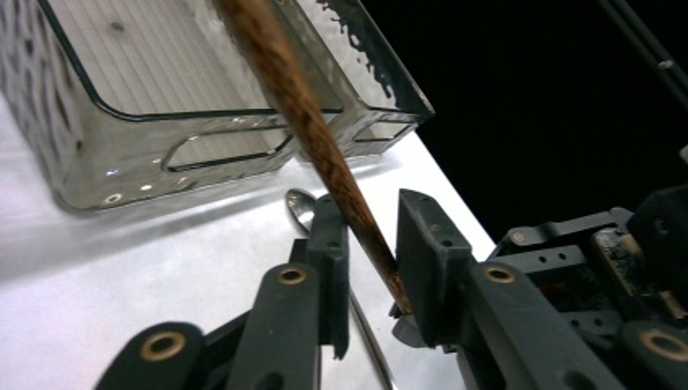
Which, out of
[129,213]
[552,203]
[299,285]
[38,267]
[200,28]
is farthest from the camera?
[552,203]

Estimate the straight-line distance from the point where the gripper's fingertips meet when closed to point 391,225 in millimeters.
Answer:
245

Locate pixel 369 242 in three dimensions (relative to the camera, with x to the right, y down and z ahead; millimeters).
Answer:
(7, 13, 95)

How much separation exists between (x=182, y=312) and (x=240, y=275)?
1.60 inches

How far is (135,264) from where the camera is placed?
0.571ft

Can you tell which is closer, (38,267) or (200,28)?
(38,267)

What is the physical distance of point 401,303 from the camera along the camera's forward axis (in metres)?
0.131

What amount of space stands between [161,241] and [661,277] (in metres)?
0.236

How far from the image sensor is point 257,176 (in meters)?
0.261

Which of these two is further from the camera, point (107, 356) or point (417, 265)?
point (107, 356)

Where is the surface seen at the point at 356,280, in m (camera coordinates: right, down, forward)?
(0.010, 0.066, 0.276)

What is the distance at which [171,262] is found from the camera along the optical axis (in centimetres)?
18.6

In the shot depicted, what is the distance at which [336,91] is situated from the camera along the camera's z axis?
0.243 metres

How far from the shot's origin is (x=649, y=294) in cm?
14.5

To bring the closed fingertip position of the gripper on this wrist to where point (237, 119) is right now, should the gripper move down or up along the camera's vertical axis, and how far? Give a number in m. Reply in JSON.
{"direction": "up", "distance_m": 0.044}

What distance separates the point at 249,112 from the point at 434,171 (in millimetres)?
373

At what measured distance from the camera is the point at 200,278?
0.192m

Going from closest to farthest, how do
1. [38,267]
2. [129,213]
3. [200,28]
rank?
1. [38,267]
2. [129,213]
3. [200,28]

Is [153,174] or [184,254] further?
[184,254]

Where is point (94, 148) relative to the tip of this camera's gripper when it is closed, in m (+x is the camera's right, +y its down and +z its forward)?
(-0.104, -0.025, 0.019)

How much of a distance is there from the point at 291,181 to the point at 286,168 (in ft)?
0.041

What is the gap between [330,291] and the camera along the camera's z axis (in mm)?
75

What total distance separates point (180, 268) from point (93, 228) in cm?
4.5

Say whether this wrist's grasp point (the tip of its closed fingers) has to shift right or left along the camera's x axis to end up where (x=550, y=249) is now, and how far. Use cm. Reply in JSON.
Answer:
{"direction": "right", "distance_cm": 8.7}

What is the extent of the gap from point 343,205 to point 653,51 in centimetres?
105.7

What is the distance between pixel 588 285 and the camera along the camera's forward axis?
0.157 m

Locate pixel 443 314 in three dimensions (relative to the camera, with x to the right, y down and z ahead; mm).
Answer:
(22, 27, 79)
